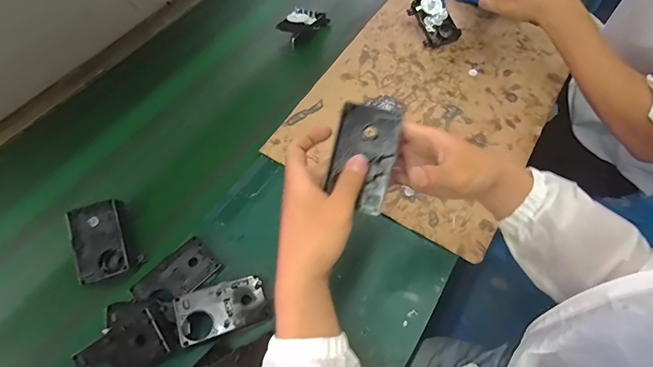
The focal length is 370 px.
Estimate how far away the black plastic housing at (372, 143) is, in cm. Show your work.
Endpoints: (382, 107), (356, 210)
True size: about 10.4 cm
Apparent size = sqrt((382 - 356)^2 + (210 - 107)^2) = 106 px
Depth = focal length * true size / apparent size = 370 * 10.4 / 106 = 36.3 cm
